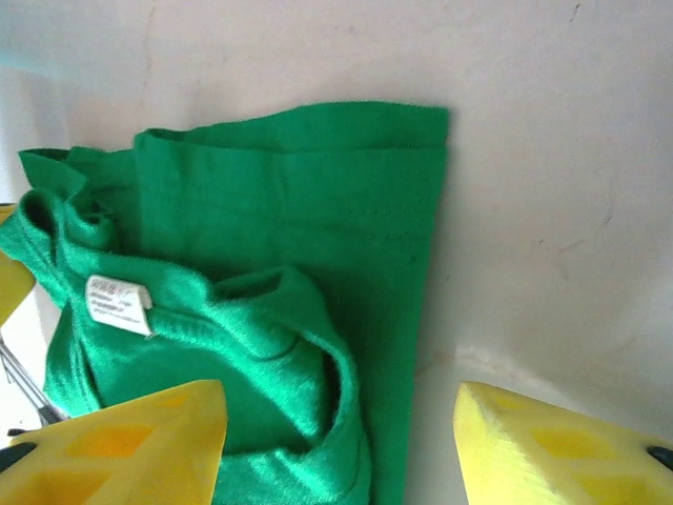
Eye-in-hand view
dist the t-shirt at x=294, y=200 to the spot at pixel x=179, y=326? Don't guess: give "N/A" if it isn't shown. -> roughly 5.8 centimetres
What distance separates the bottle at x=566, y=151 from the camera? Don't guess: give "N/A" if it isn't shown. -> N/A
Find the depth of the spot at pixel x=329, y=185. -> roughly 11.0 centimetres
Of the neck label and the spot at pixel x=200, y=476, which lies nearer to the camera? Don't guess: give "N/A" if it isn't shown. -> the spot at pixel x=200, y=476
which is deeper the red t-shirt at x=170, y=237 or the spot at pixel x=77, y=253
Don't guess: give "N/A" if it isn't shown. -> N/A
